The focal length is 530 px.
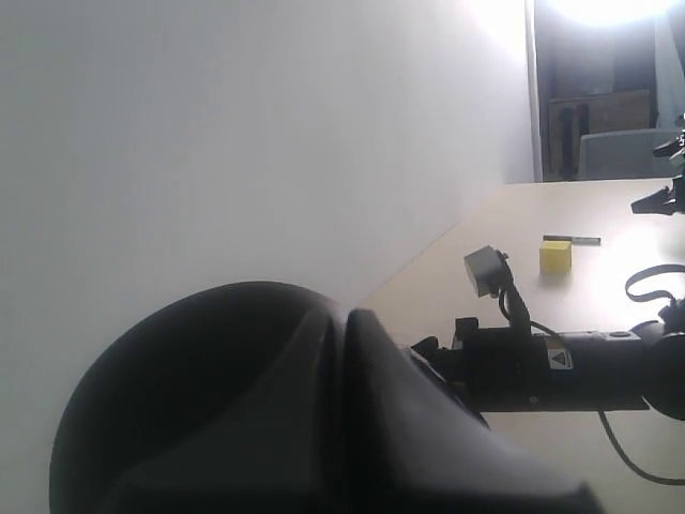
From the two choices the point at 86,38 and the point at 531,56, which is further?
the point at 531,56

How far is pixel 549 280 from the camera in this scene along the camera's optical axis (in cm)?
115.5

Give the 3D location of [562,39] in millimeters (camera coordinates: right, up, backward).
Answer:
(1102, 964, -2642)

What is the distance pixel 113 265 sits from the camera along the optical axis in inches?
27.16

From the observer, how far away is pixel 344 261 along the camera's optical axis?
111.4 cm

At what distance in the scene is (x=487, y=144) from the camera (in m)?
1.767

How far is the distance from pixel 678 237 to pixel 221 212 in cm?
107.8

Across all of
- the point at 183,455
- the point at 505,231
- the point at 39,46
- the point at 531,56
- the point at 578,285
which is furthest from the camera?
the point at 531,56

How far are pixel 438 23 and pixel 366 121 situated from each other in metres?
0.447

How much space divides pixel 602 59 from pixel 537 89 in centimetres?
82.2

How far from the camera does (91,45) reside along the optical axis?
0.646 meters

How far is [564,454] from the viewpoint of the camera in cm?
67.4

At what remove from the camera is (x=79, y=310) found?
661 millimetres

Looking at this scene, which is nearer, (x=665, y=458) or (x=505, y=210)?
(x=665, y=458)

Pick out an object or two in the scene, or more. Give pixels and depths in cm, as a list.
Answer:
- small yellow block [556,256]: 117.7 cm

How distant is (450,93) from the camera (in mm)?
1493

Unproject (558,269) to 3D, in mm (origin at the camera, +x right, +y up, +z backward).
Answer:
(485, -80, -1181)

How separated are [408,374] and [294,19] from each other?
0.946 m
